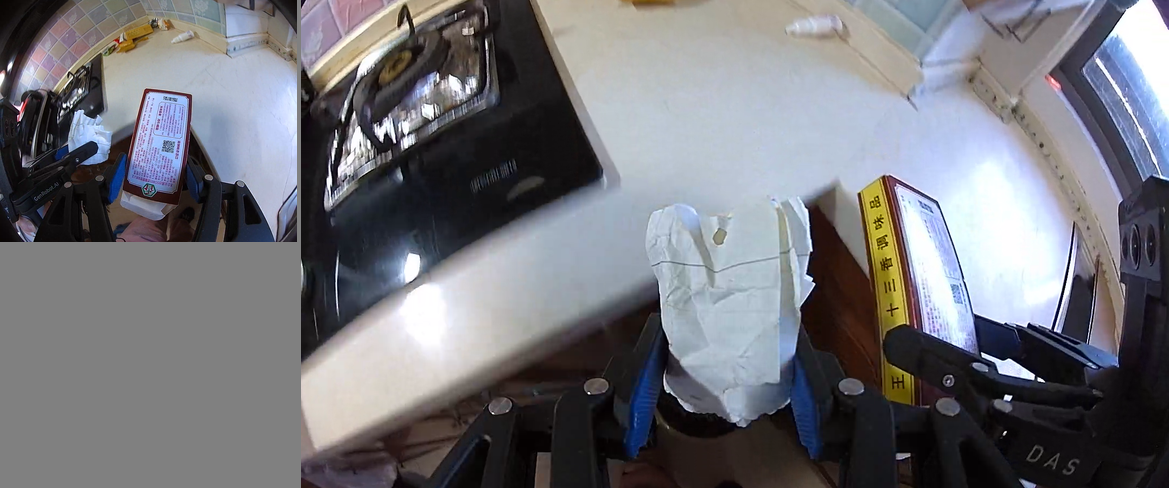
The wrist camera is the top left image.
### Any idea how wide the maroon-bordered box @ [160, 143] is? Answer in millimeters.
49 mm

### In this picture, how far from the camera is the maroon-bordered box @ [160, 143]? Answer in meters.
0.095 m

